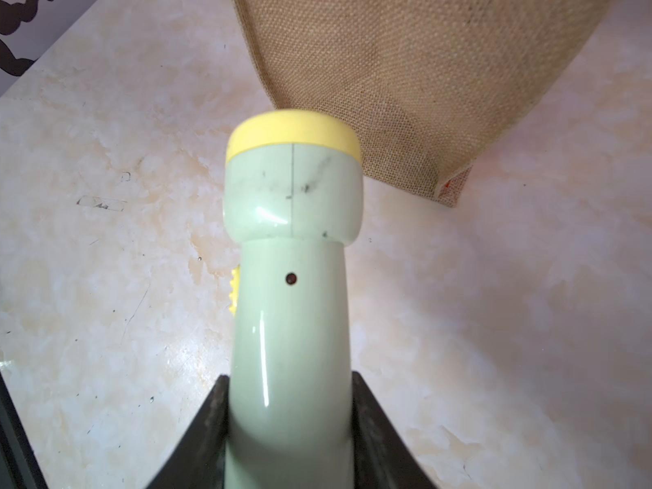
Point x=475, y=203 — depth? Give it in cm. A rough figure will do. About 25cm from the camera.
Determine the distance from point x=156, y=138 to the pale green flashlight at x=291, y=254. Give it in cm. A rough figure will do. Best guess: 32cm.
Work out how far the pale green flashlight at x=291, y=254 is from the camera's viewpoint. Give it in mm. It's roughly 76mm from the lens.
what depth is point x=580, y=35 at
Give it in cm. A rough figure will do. Depth: 12cm.
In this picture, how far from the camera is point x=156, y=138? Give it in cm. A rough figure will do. It's 30cm away.
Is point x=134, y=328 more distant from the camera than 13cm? Yes
